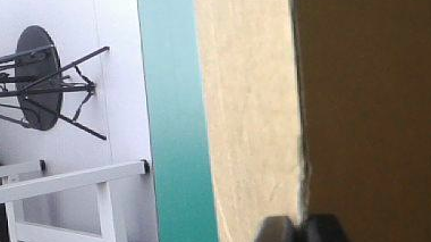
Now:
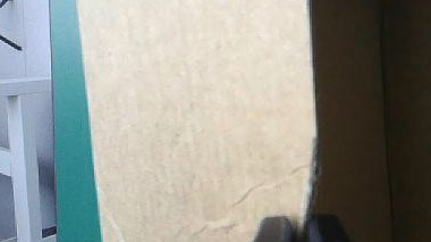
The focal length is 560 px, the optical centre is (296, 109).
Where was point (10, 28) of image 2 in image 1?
[95, 120]
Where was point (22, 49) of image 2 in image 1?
[106, 138]
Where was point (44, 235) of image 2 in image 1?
out of view
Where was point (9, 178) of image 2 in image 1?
out of view
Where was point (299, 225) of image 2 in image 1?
on the gripper
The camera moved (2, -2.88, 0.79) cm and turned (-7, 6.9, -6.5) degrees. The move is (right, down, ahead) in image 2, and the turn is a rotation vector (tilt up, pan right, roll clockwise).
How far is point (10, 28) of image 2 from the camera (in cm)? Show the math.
In image 1: (95, 120)
Lens distortion: small
Without the rotation = (95, 120) rotated by (7, -6.9, 6.5) degrees = (17, 22)
Disparity in x = 17 − 10 = 7 px, too small to triangulate
Depth by eye ≈ 226.7 cm
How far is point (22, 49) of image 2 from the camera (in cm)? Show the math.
In image 1: (106, 138)
Lens distortion: small
Without the rotation = (106, 138) rotated by (7, -6.9, 6.5) degrees = (28, 42)
Disparity in y = 42 − 49 = -7 px, too small to triangulate
Depth by eye ≈ 222.9 cm
